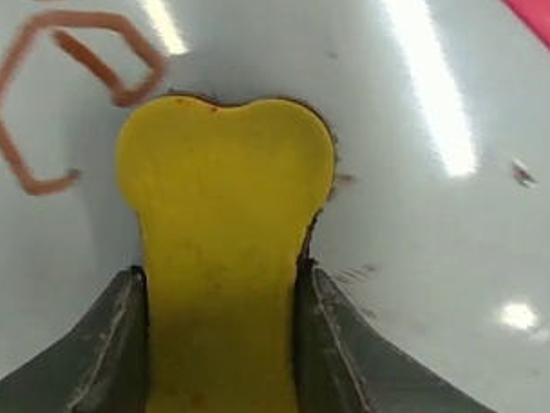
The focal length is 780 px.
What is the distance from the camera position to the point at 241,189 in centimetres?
13.2

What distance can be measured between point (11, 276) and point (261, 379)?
5.2cm

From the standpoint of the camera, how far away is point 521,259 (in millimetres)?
151

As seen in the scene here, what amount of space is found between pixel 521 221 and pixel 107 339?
3.27 inches

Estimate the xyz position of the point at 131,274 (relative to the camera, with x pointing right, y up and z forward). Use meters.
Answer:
(-0.025, -0.012, 0.135)

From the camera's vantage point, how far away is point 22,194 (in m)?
0.14

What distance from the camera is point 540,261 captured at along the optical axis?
0.15 m

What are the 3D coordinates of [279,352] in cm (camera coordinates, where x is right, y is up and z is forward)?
(0.1, -2.5, 13.7)

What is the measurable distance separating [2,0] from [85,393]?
8.3cm

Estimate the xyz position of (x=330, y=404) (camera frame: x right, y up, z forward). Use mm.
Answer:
(6, -21, 85)

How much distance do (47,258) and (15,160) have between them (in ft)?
0.06

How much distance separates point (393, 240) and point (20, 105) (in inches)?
2.91

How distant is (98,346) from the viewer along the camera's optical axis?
0.335 feet

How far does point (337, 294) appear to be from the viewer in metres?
0.13

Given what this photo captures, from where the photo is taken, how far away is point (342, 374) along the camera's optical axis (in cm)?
9.5

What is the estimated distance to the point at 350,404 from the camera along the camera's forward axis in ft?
0.28

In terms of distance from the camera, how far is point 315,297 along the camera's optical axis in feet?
0.41
